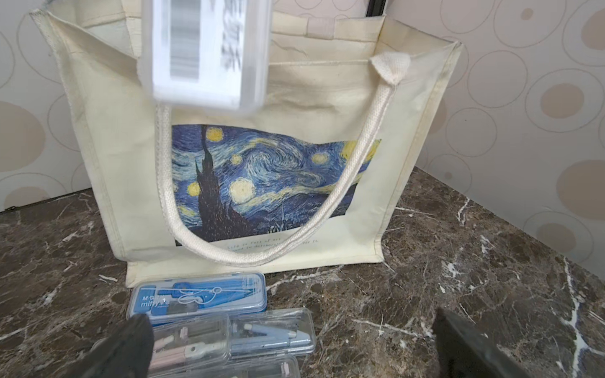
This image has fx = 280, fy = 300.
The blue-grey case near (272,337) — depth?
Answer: 32.8 centimetres, roughly.
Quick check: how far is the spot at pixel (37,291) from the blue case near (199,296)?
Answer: They're about 19.2 centimetres apart.
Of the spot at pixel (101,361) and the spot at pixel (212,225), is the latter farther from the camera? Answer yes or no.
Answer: yes
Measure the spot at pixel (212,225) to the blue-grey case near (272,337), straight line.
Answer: I get 13.6 centimetres.
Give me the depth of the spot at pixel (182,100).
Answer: It's 8.9 centimetres away.
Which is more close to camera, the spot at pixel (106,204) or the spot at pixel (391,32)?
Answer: It looks like the spot at pixel (106,204) is nearer.
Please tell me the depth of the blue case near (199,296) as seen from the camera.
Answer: 34.8 centimetres, roughly.
